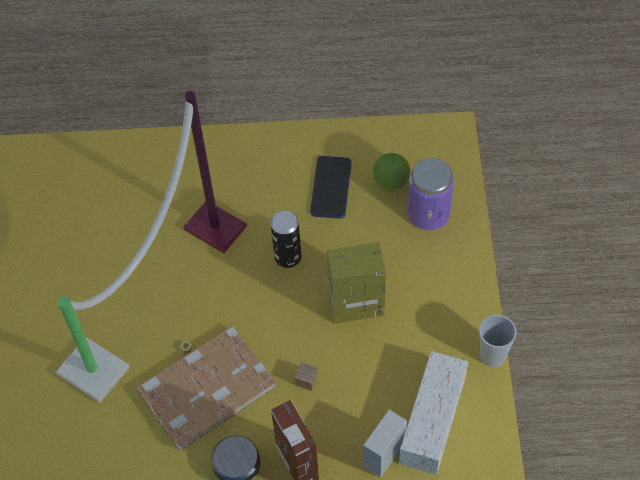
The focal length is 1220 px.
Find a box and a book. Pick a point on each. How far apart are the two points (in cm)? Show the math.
Box: at (356, 282), depth ≈ 219.9 cm
Book: at (206, 388), depth ≈ 223.5 cm
Offset in the image plane ≈ 33.6 cm
Depth offset = 223.5 - 219.9 = 3.6 cm
Distance = sqrt(offset in the image plane^2 + depth offset^2) = sqrt(33.6^2 + 3.6^2) = 33.8 cm
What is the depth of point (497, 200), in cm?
337.8
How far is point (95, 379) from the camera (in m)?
2.26
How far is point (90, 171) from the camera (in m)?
2.52
